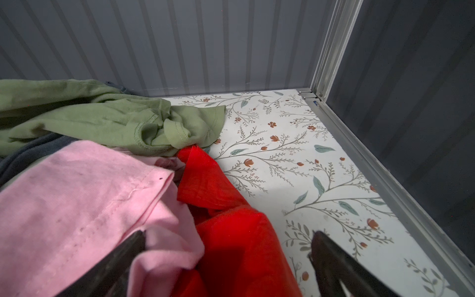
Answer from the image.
1. In 3D, how far are the fingertips from the olive green garment @ column 103, row 120? No need to be exact. Answer in a sentence.
The gap between the jaw tips and the olive green garment @ column 103, row 120 is about 8 in.
2. What forward distance along the tool axis separates the fingertips from the metal frame rail @ column 385, row 180? No need to be exact. Answer in a sentence.
Depth-wise, along the approach, the metal frame rail @ column 385, row 180 lies in front of the fingers by 6 in.
3. State the lateral offset of the metal frame rail @ column 385, row 180 with respect to the gripper tips. No need to be exact. Answer in a sentence.
The lateral move that lines the hand up with the metal frame rail @ column 385, row 180 is 10 in to the right.
